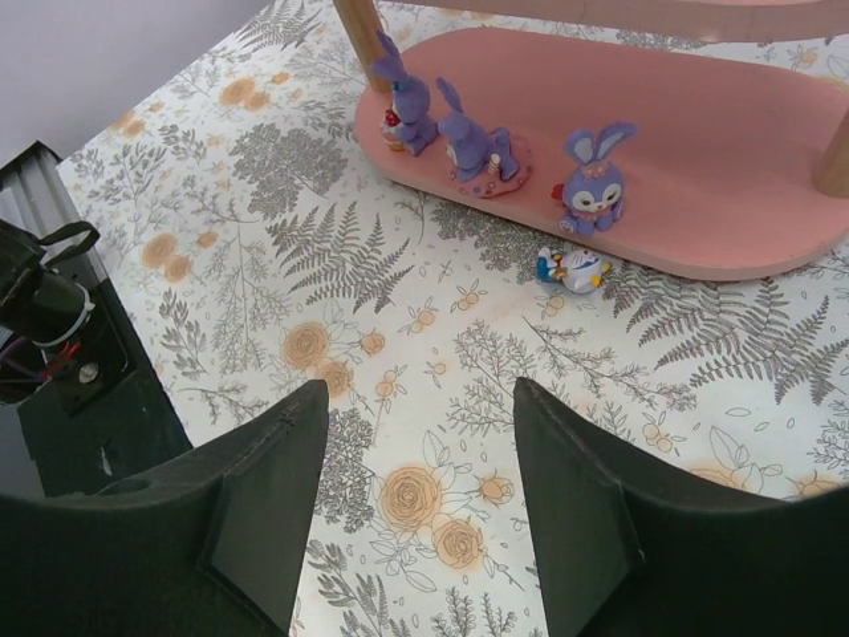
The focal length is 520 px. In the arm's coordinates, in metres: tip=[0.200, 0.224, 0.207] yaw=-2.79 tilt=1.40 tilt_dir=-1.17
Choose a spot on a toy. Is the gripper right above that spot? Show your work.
Toy: at (590, 195)
Where the gripper would land: (513, 511)
Gap right in the image: about 0.070 m
Gap up in the image: about 0.162 m
Image right, in the arm's axes = (cos(yaw), sin(yaw)) = (cos(-2.79), sin(-2.79)) = (-0.939, -0.344)
Image up, in the arm's axes = (-sin(yaw), cos(yaw)) = (0.344, -0.939)
Move = gap right * image right + gap up * image up = 0.070 * (-0.939, -0.344) + 0.162 * (0.344, -0.939) = (-0.010, -0.176) m
Goal = tip + move = (0.200, 0.224) + (-0.010, -0.176) = (0.190, 0.048) m
Length of the move = sqrt((-0.010)^2 + (-0.176)^2) = 0.176 m
Lined up (within 0.02 m)? 0.176 >= 0.02, so no
